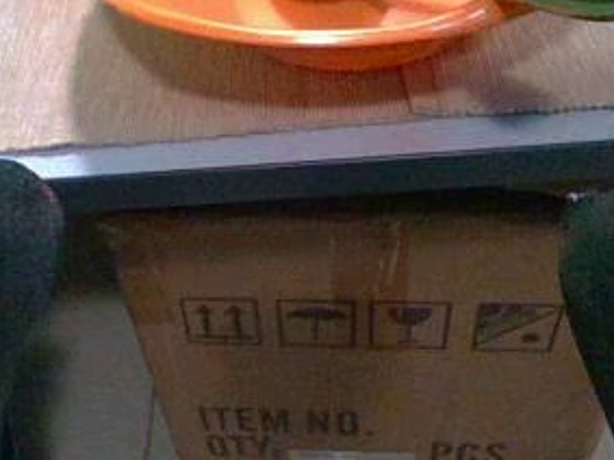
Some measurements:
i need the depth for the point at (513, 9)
~24.1 cm.
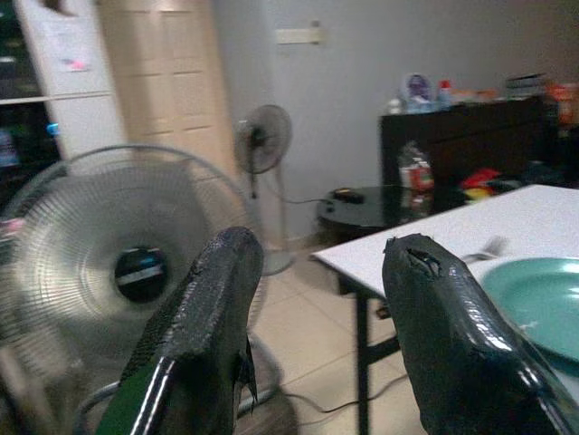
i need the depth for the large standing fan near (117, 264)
~51.3 cm.
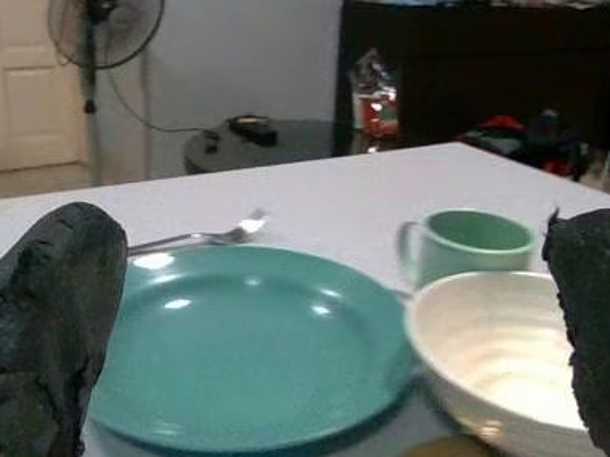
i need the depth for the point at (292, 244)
~60.9 cm.
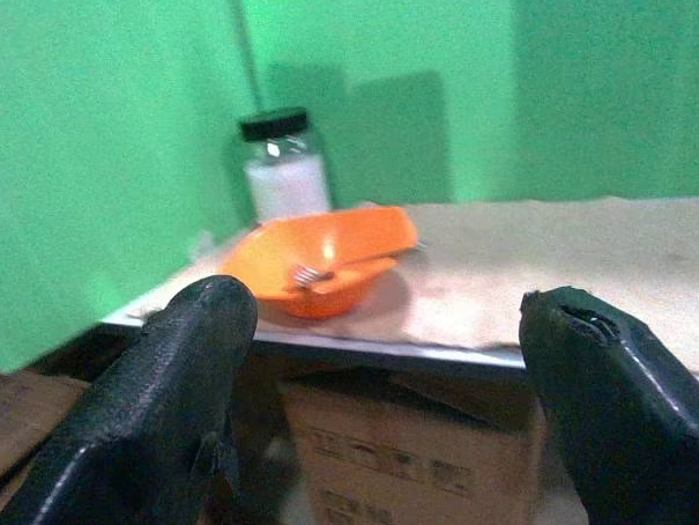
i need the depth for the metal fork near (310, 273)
~48.4 cm.
